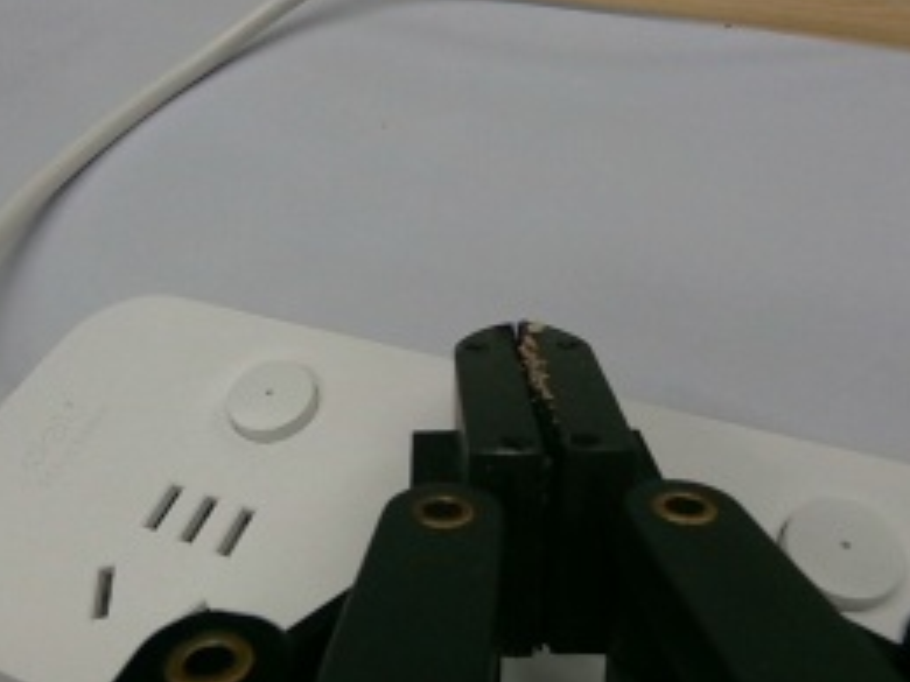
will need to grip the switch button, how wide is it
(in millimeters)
15 millimetres.
